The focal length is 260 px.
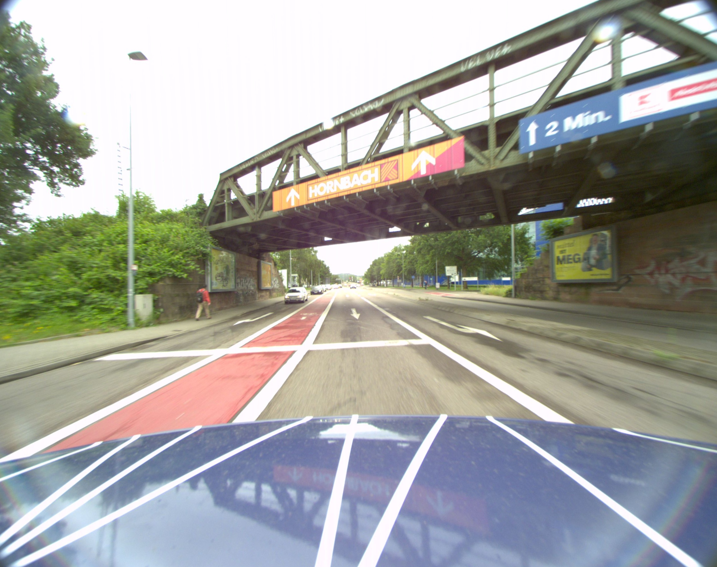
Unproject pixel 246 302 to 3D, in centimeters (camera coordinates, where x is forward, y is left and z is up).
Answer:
(2149, 930, -153)

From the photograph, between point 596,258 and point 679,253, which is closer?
point 679,253

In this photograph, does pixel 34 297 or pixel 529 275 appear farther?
pixel 529 275

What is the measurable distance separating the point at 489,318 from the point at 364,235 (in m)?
14.1

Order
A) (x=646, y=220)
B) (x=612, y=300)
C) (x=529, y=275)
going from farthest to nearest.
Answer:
(x=529, y=275) > (x=612, y=300) > (x=646, y=220)

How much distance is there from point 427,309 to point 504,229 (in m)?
24.3

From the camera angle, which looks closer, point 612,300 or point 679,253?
point 679,253

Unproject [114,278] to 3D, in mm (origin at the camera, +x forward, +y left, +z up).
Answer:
(10572, 9990, 199)

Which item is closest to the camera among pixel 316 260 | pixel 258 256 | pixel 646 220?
pixel 646 220

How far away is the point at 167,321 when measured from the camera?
38.4 ft

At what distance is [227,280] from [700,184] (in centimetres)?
2416

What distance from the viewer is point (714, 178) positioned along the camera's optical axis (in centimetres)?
1052

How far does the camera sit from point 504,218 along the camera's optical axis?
14693mm

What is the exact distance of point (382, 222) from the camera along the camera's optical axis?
17341 mm

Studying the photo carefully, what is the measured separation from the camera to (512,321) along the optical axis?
8.79 meters

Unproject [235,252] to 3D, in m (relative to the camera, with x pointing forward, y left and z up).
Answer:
(22.03, 10.47, 2.64)

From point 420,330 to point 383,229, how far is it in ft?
45.1

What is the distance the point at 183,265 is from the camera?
12777 millimetres

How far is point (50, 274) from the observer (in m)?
10.6

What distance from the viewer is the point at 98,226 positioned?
1425 cm

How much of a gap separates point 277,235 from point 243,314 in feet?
21.1

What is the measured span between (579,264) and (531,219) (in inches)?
143

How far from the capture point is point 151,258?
1219cm
